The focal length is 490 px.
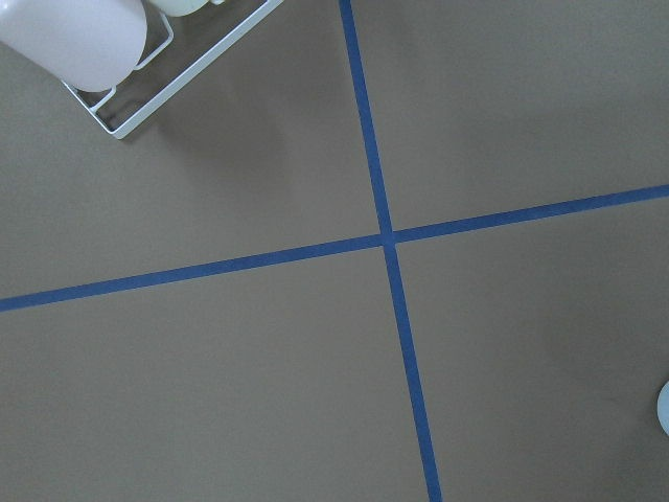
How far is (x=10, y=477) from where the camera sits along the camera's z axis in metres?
0.386

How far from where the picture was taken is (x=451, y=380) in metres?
0.383

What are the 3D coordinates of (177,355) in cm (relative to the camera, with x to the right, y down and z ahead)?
(-12.7, 8.1, 39.1)

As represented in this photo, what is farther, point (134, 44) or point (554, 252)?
point (554, 252)

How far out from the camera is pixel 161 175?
1.329 feet

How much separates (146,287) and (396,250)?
0.206 m

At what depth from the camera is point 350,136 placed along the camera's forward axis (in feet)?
1.325

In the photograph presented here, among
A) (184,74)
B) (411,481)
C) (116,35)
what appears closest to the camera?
(116,35)

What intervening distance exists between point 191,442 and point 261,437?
0.056 m

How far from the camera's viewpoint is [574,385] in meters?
0.380

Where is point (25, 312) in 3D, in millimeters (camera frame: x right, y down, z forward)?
(-254, 48, 398)

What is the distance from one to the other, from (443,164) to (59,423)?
1.229 ft

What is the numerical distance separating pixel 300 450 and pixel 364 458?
0.165 ft

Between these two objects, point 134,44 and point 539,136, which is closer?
point 134,44

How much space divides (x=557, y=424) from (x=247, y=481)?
0.246 m

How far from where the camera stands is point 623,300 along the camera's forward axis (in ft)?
1.263

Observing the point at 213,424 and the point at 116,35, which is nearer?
the point at 116,35

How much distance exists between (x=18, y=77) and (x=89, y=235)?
6.08 inches

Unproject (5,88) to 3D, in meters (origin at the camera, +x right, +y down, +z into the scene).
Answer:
(-0.284, -0.143, 0.416)

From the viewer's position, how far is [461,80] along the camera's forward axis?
1.333 ft

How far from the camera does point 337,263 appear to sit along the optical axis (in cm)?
39.4

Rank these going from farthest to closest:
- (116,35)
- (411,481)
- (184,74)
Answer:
(184,74) → (411,481) → (116,35)

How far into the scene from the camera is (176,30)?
1.361 feet
